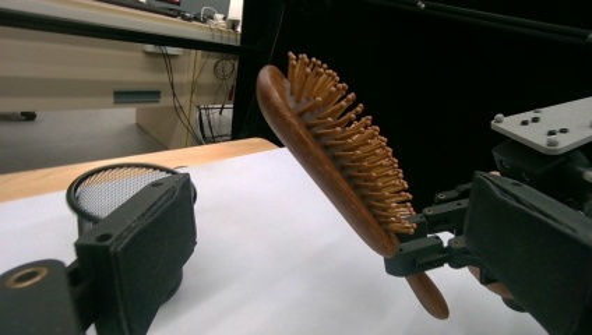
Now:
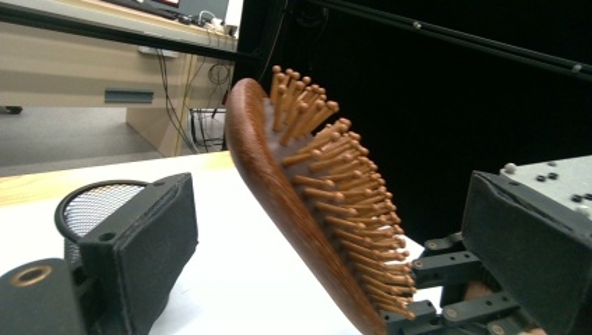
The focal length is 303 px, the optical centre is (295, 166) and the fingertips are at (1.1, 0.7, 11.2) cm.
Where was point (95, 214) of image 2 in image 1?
[106, 196]
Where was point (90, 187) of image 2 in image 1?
[100, 170]
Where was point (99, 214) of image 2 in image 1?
[110, 196]
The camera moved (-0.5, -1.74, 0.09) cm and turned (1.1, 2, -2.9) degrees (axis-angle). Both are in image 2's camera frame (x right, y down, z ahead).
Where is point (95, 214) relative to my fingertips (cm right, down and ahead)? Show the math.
Same point in image 1: (106, 196)
Lens distortion: small
Corrected for the turn = (106, 196) rotated by (-1.1, -2, 2.9) degrees = (89, 193)
Shift in y = 193 - 214 = -21 px
Pixels from centre = 193 - 166 = 27 px
Depth = (focal length × move down - pixels from centre × move ahead) / shift = (303 × (-1.74) - 27 × 0.09) / (-21) = (-527.22 - 2.43) / (-21) = -529.65 / (-21) = 25.2 cm
Right of the camera ≈ -16.8 cm
Down from the camera ≈ 4.0 cm
Offset = (right, down, depth) - fingertips = (-16.8, 4.0, 25.2) - (1.1, 0.7, 11.2) = (-17.9, 3.3, 14.0) cm
If I closed now, would that point be between the fingertips? no
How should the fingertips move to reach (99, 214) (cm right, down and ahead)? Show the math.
Same point in image 1: (110, 196)
Lens distortion: small
Corrected for the turn = (110, 196) rotated by (-1.1, -2, 2.9) degrees = (93, 193)
Shift in y = 193 - 214 = -21 px
Pixels from centre = 193 - 166 = 27 px
Depth = (focal length × move down - pixels from centre × move ahead) / shift = (303 × (-1.74) - 27 × 0.09) / (-21) = (-527.22 - 2.43) / (-21) = -529.65 / (-21) = 25.2 cm
Right of the camera = (x - centre x) × depth / focal length = (99 - 295) × 25.2 / 303 = -16.3 cm
Down from the camera = (y - centre y) × depth / focal length = (214 - 166) × 25.2 / 303 = 4.0 cm
Offset = (right, down, depth) - fingertips = (-16.3, 4.0, 25.2) - (1.1, 0.7, 11.2) = (-17.4, 3.3, 14.0) cm
If I closed now, would that point be between the fingertips? no
